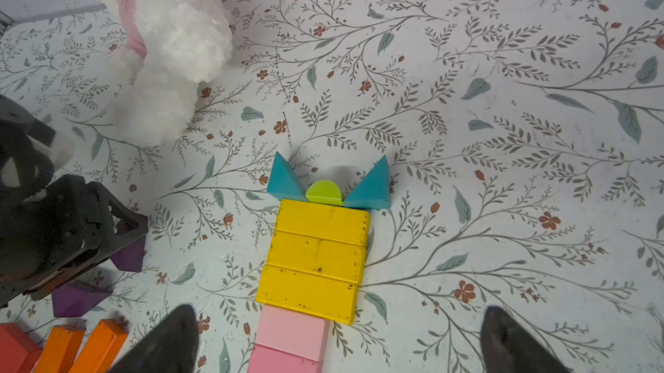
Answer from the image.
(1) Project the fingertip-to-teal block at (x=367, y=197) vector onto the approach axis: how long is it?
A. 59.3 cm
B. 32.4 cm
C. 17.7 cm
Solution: C.
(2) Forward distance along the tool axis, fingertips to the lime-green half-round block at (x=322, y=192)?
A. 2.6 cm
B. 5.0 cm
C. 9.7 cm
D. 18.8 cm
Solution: D.
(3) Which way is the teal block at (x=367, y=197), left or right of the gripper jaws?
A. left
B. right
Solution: B.
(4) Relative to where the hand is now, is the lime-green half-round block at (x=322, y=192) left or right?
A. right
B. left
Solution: B.
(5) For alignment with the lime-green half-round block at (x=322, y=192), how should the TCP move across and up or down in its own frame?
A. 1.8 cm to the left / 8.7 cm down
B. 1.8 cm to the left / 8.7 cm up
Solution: A.
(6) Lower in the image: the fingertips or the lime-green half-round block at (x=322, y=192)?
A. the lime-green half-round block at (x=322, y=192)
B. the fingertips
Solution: B.
